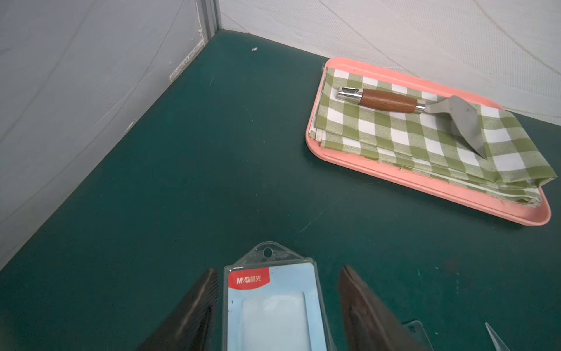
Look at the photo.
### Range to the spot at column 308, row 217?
22.0 cm

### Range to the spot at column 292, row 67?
36.0 cm

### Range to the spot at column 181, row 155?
24.8 cm

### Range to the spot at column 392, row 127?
28.9 cm

